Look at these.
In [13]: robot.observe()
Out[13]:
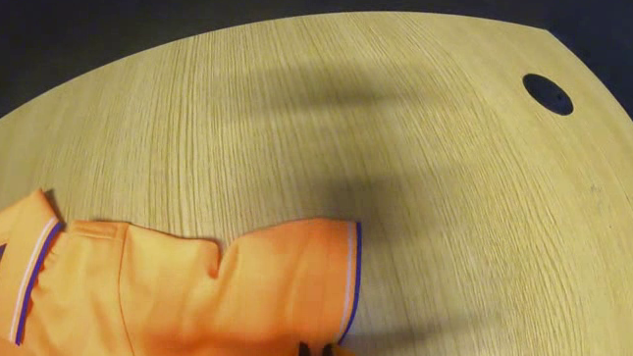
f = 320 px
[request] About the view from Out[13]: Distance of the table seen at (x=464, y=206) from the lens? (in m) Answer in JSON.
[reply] {"value_m": 0.171}
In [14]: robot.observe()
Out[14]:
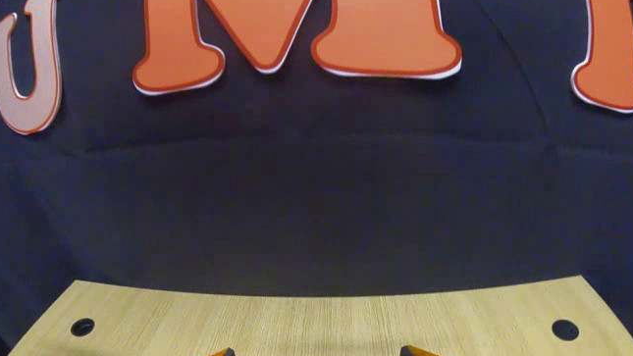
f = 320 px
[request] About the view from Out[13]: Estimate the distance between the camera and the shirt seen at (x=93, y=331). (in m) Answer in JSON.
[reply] {"value_m": 0.130}
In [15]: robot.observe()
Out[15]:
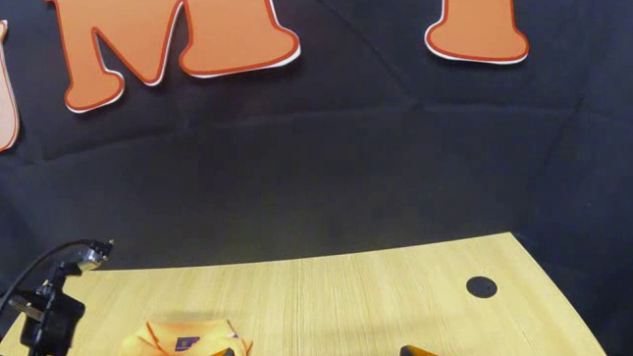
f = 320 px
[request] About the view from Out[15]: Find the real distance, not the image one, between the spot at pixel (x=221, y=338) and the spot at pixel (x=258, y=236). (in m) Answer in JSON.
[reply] {"value_m": 0.221}
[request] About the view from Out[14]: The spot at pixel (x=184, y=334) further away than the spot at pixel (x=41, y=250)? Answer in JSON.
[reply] {"value": false}
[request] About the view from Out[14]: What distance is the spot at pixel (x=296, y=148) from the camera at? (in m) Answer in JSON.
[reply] {"value_m": 0.374}
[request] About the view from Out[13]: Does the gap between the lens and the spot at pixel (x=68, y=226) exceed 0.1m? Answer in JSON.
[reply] {"value": true}
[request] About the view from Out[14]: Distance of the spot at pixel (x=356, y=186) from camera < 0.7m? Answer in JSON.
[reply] {"value": true}
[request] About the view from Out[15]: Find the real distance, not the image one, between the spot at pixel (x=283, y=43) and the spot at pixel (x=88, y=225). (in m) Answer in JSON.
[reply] {"value_m": 0.539}
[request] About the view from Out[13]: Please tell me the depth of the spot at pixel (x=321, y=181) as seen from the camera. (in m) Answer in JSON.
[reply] {"value_m": 0.179}
